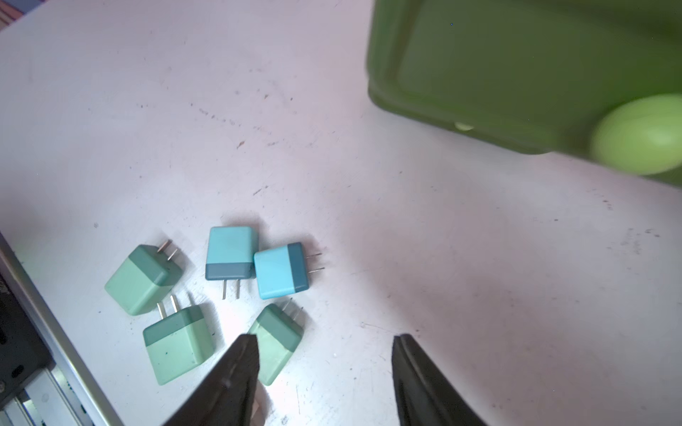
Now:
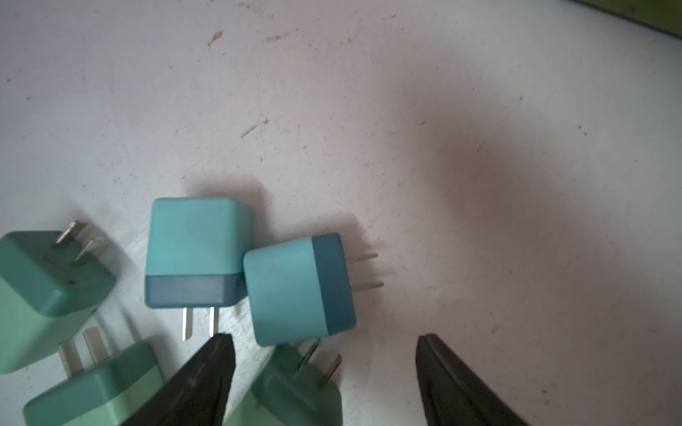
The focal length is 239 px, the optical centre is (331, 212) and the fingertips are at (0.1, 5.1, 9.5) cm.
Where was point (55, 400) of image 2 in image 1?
[158, 327]
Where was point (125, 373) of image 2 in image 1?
[192, 314]
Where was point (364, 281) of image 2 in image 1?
[314, 267]
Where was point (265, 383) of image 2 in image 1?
[263, 317]
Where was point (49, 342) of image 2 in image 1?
[154, 300]
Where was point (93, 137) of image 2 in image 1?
[174, 196]
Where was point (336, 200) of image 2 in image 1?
[303, 226]
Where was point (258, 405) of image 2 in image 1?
[259, 326]
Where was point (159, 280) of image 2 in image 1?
[212, 265]
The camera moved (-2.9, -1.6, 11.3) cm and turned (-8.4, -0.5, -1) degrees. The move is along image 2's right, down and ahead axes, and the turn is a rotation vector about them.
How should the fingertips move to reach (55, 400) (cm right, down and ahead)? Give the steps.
Match in image 1: (158, 327)
Lens distortion: small
Without the rotation = (158, 327) rotated by (8.4, 0.5, 1) degrees = (169, 283)
Shift in y = 283 − 400 = -117 px
Pixels from centre = 283 − 212 = 71 px
Depth = (focal length × move down − pixels from centre × move ahead) / shift = (239 × (-1.6) − 71 × 11.3) / (-117) = (-382.4 − 802.3) / (-117) = -1184.7 / (-117) = 10.1 cm
Right of the camera ≈ -11.7 cm
Down from the camera ≈ 7.4 cm
Offset = (right, down, depth) − fingertips = (-11.7, 7.4, 10.1) − (0.1, 5.1, 9.5) = (-11.8, 2.3, 0.6) cm
Between the fingers? no
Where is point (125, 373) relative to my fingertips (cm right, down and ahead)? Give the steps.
Match in image 1: (192, 314)
Lens distortion: small
Without the rotation = (192, 314) rotated by (8.4, 0.5, 1) degrees = (200, 272)
Shift in y = 272 − 373 = -101 px
Pixels from centre = 272 − 212 = 60 px
Depth = (focal length × move down − pixels from centre × move ahead) / shift = (239 × (-1.6) − 60 × 11.3) / (-101) = (-382.4 − 678) / (-101) = -1060.4 / (-101) = 10.5 cm
Right of the camera ≈ -9.1 cm
Down from the camera ≈ 6.6 cm
Offset = (right, down, depth) − fingertips = (-9.1, 6.6, 10.5) − (0.1, 5.1, 9.5) = (-9.2, 1.5, 1.0) cm
Between the fingers? no
